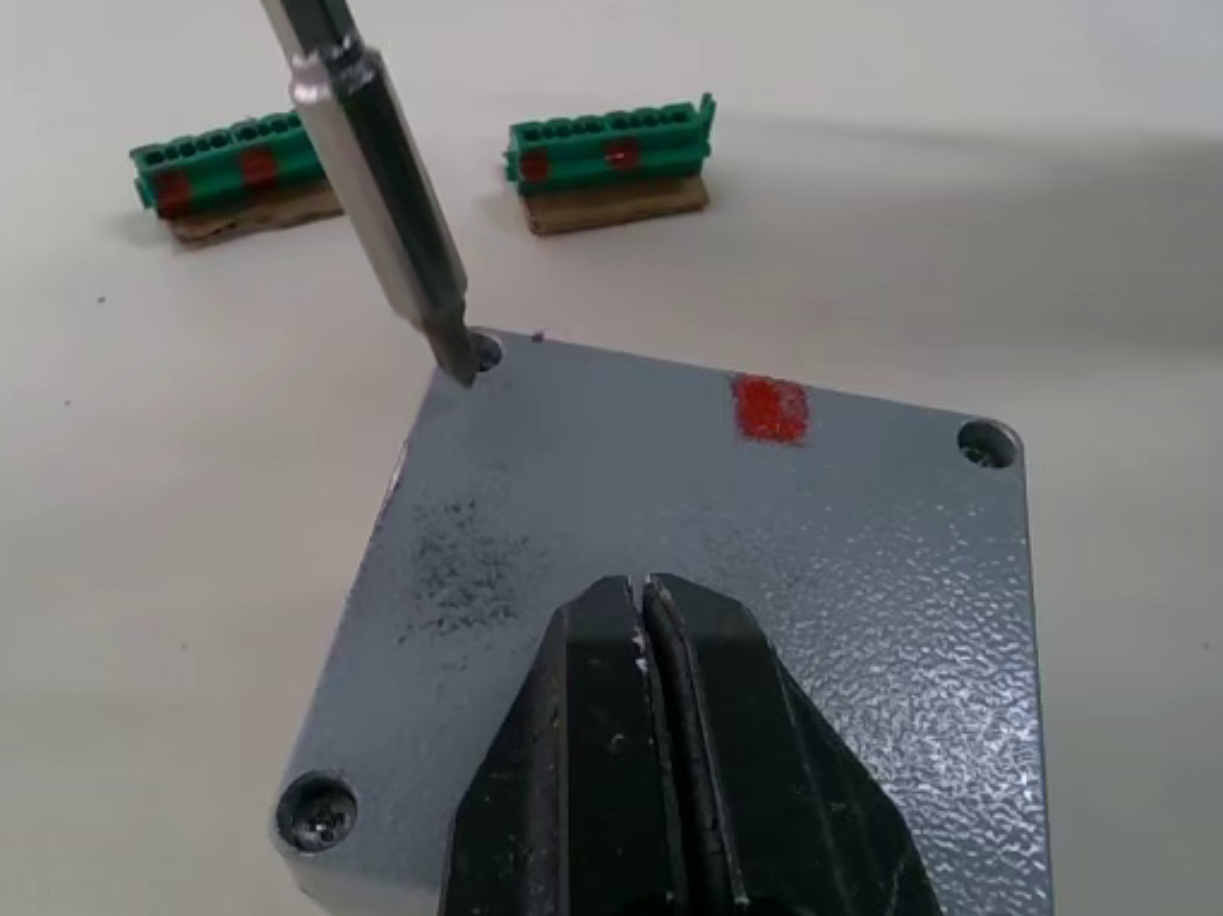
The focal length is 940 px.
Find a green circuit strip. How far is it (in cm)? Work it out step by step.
Location: (651, 140)
Edge pixels: (507, 163), (709, 133)
Apparent span = √((709 − 507)² + (163 − 133)²) = 204 px
Physical span ≈ 4.5 cm
Depth = focal length × physical span / apparent span = 940 × 4.5 / 204 = 20.7 cm
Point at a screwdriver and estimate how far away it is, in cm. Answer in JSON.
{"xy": [341, 89], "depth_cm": 8.0}
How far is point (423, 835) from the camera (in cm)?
8.6
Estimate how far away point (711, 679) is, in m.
0.08
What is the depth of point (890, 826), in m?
0.07
